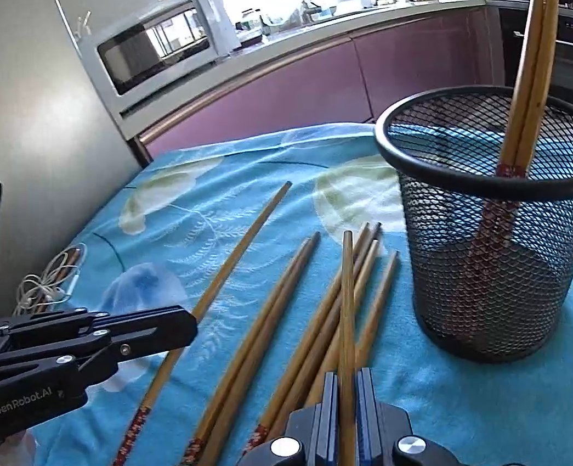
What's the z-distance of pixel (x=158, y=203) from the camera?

0.400 meters

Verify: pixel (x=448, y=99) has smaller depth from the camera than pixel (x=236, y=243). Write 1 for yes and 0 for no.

1

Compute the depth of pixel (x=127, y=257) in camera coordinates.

0.332 meters

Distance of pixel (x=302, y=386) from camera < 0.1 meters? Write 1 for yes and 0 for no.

0

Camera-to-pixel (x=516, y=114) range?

0.111 meters

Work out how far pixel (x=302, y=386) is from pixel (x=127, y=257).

0.260 meters

